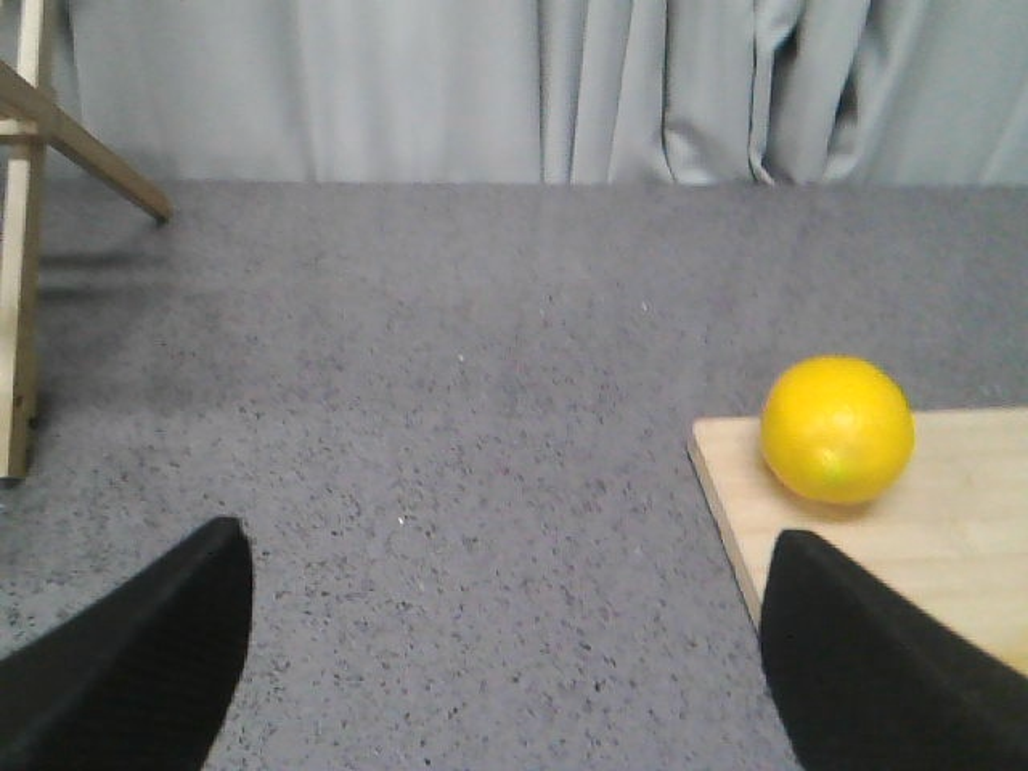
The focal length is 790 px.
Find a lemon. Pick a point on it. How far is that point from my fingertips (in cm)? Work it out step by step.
Where the fingertips would meet: at (512, 578), depth: about 11.6 cm
Lemon: at (837, 421), depth: about 34.7 cm
Ahead = object depth - fingertip depth = 34.7 - 11.6 = 23.1 cm
Right of the fingertips: about 14.1 cm
Down from the fingertips: about -0.3 cm
Straight-line distance = sqrt(ahead^2 + right^2 + down^2) = sqrt(23.1^2 + 14.1^2 + (-0.3)^2) = 27.1 cm
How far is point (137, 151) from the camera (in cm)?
64.6
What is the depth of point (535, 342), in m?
0.51
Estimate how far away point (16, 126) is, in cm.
40.0
